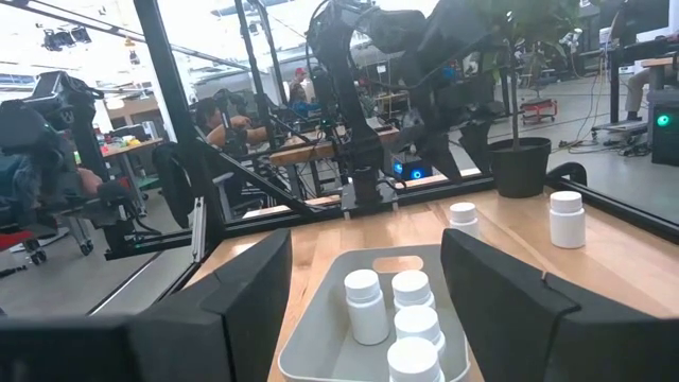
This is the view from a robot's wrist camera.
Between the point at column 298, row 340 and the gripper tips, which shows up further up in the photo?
the gripper tips

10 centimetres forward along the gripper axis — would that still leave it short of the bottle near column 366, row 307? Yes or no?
yes

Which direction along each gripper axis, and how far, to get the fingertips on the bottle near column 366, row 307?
right 1.7 centimetres / down 18.3 centimetres / forward 19.7 centimetres

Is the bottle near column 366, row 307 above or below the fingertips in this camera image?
below

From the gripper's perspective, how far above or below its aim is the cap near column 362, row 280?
down 16.2 centimetres

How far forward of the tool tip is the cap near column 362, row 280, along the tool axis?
roughly 21.3 centimetres

